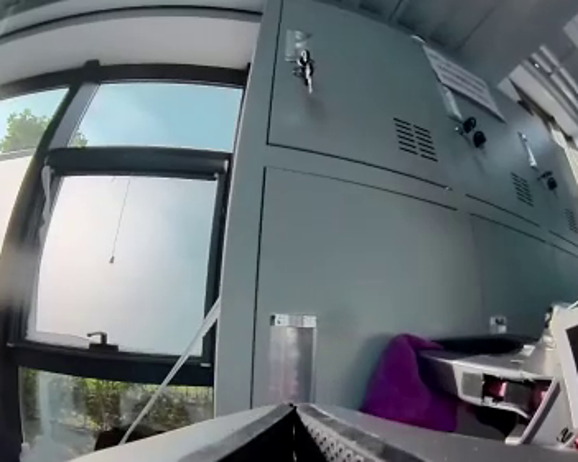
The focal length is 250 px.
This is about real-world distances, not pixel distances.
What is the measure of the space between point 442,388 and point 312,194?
0.21 metres

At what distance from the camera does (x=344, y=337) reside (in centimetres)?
20.7

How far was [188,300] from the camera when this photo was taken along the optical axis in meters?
0.84

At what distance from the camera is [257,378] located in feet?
0.58

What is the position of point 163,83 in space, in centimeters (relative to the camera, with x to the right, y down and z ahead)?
(-68.7, -86.2, 127.0)

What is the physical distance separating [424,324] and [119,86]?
1754 millimetres

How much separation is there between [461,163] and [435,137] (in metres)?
0.06

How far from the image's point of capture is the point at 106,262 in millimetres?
815

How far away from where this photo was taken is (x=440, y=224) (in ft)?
0.95

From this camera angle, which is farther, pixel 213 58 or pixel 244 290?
pixel 213 58

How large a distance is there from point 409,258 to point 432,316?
6.9cm

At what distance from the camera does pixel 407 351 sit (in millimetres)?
188

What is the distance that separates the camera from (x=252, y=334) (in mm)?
190

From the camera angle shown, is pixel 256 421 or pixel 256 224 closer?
pixel 256 421

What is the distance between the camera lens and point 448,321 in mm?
241

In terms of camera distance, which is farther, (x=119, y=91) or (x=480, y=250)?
(x=119, y=91)

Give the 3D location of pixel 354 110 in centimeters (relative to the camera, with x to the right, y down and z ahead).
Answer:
(8.7, -16.3, 32.5)
